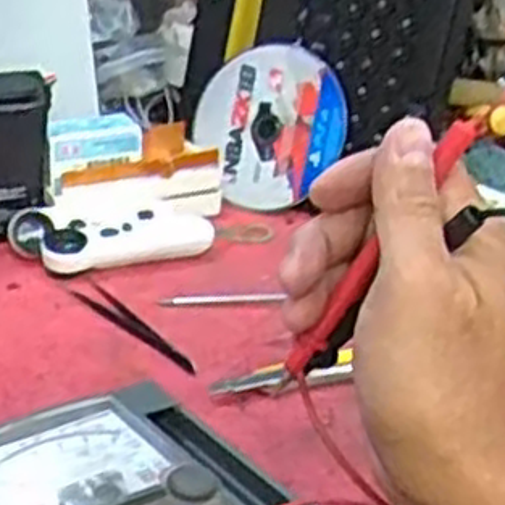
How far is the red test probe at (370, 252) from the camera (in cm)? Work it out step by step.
Opposite edges: (477, 119), (292, 377)
Real size parallel to the image plane ≈ 10.9 cm
Size in pixels = √((477 − 292)² + (377 − 119)²) = 317 px
Focal length ≈ 1070 px
Depth = focal length × real size ÷ size in pixels = 1070 × 10.9 ÷ 317 = 36.8 cm
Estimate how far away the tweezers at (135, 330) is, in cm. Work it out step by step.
Opposite edges: (72, 287), (194, 375)
Real size parallel to the image plane ≈ 9.1 cm
Size in pixels = √((194 − 72)² + (375 − 287)²) = 150 px
Depth = focal length × real size ÷ size in pixels = 1070 × 9.1 ÷ 150 = 64.9 cm
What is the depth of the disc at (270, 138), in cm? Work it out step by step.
Opposite edges: (268, 44), (268, 212)
Real size parallel to the image plane ≈ 12.1 cm
Size in pixels = 212 − 44 = 168 px
Depth = focal length × real size ÷ size in pixels = 1070 × 12.1 ÷ 168 = 77.1 cm
